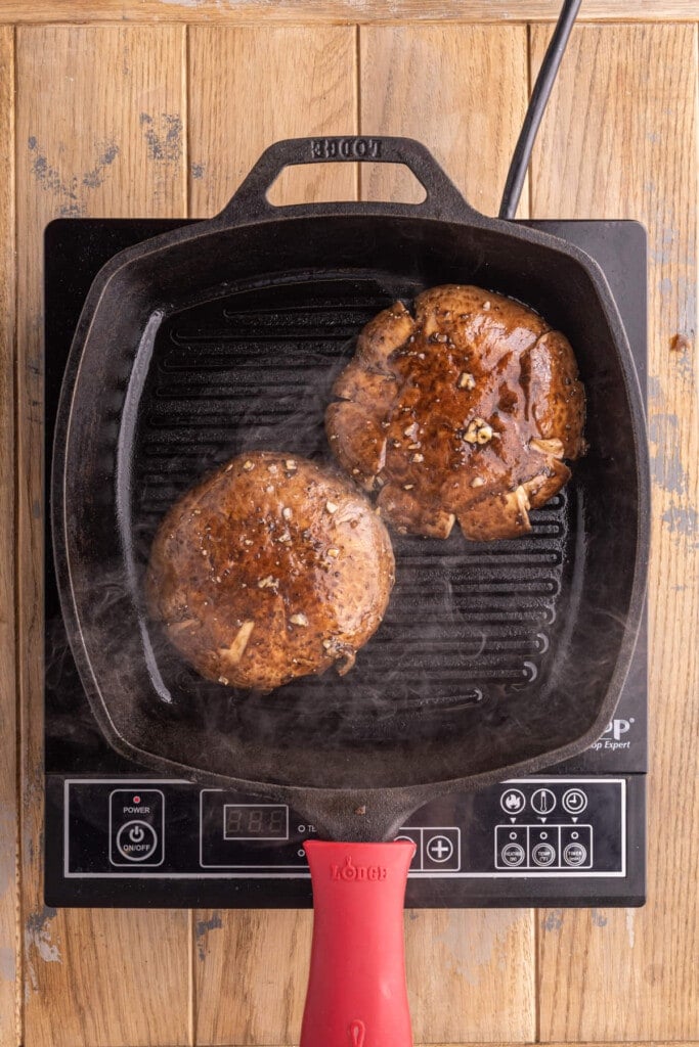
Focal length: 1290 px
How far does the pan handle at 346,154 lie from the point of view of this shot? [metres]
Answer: ~0.539 m
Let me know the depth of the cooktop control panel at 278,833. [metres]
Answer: ~0.607 m
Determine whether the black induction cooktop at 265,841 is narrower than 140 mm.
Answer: Nope
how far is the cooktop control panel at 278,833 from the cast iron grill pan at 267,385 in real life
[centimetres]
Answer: ~21.2 cm
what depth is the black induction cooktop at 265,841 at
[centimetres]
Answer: ~60.7 cm
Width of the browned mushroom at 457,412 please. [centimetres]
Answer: ~11.8 cm
